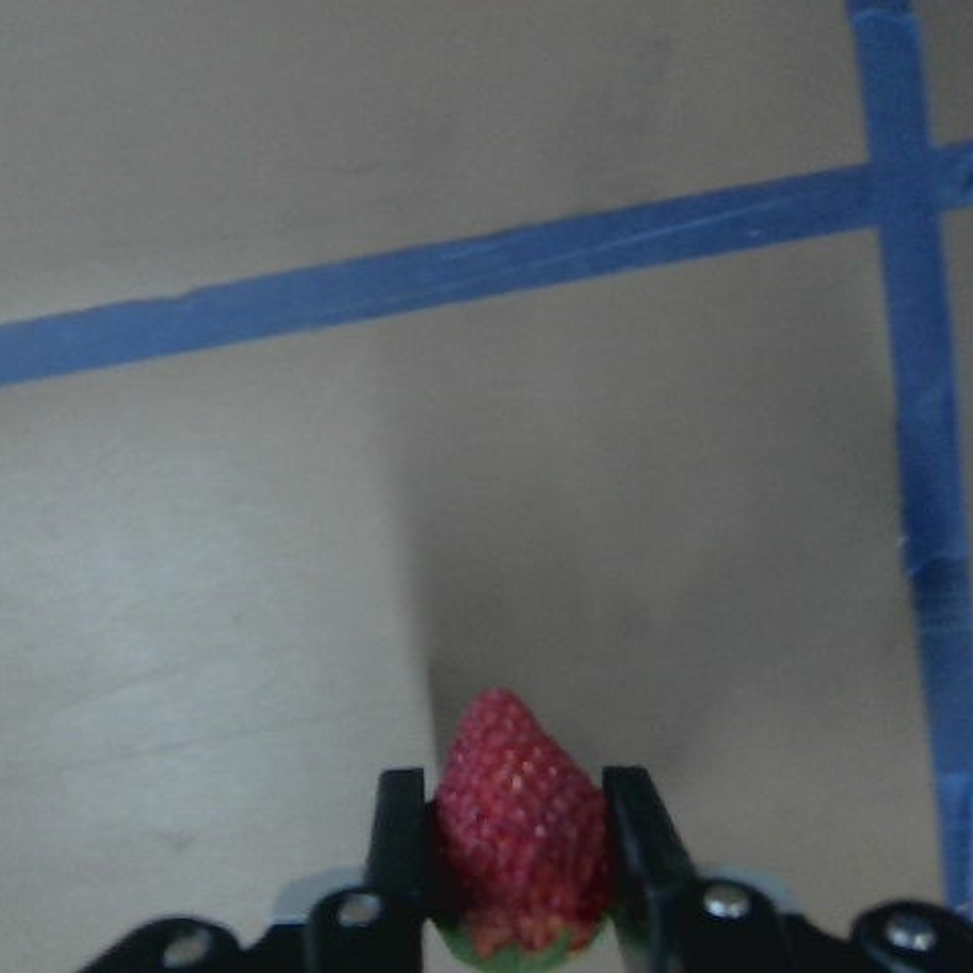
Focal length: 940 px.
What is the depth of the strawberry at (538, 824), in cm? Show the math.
True size ≈ 2.5 cm
Edge pixels: (438, 835), (605, 818)
Apparent size = √((605 − 438)² + (835 − 818)²) = 168 px
Distance from the camera = focal length × true size / apparent size = 940 × 2.5 / 168 = 14.0 cm
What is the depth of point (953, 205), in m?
0.15
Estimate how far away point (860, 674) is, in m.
0.17
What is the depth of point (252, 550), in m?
0.16
